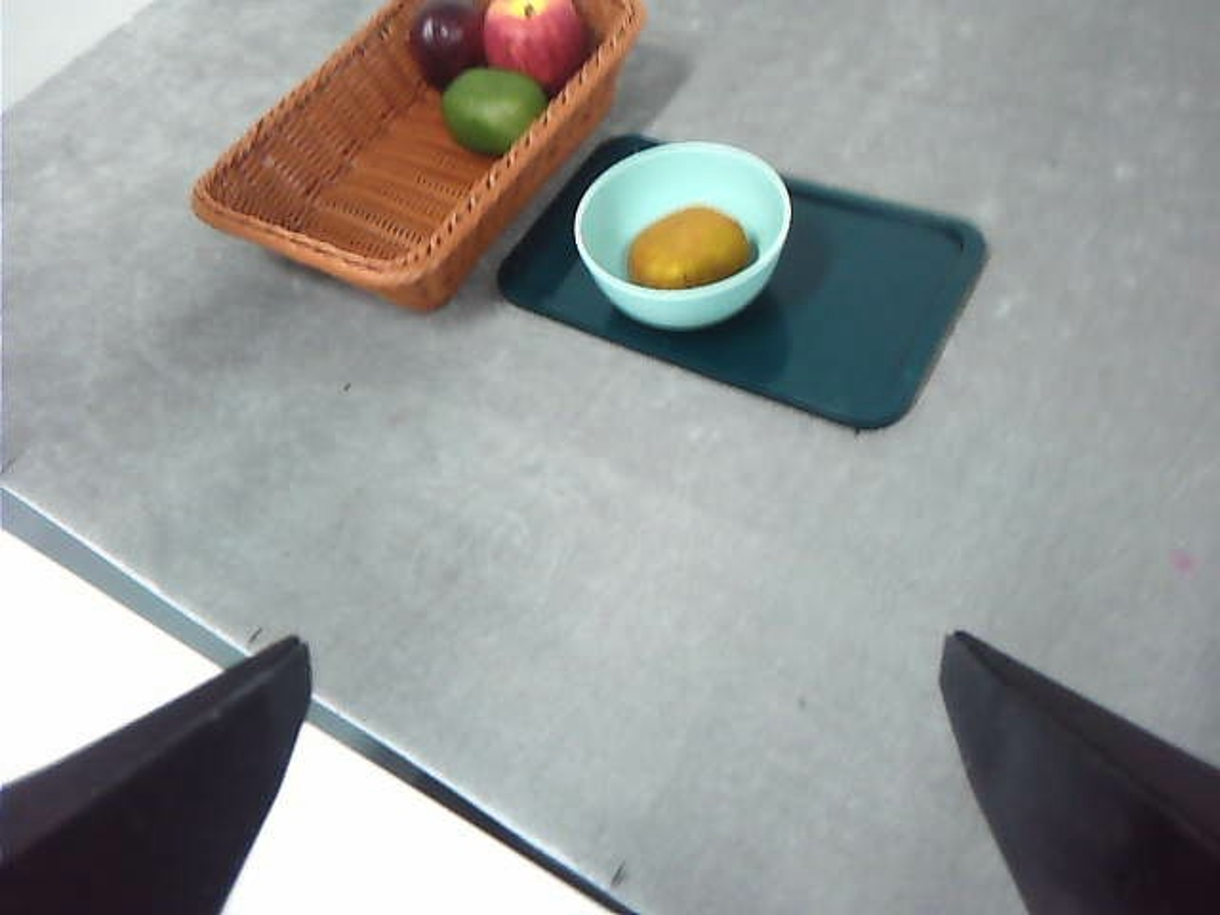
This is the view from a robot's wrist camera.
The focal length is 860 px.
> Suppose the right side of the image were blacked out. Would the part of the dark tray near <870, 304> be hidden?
yes
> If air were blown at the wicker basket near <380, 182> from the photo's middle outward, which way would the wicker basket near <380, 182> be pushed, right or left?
left
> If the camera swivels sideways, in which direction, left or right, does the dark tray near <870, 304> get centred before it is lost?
right
